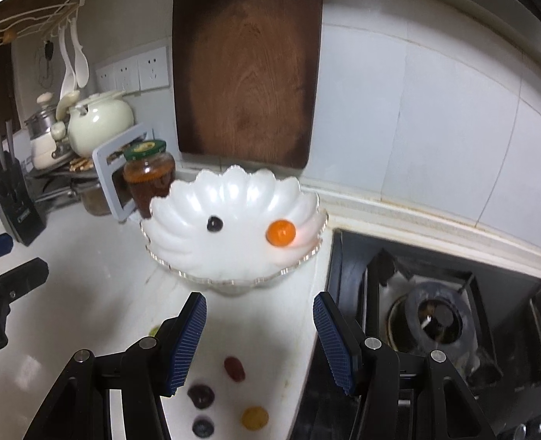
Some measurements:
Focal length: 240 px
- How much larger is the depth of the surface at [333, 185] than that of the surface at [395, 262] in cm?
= 16.5
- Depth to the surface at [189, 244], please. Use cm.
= 37.6
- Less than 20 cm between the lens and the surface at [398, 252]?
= no
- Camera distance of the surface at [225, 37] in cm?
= 30.9
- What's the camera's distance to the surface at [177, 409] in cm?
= 18.1
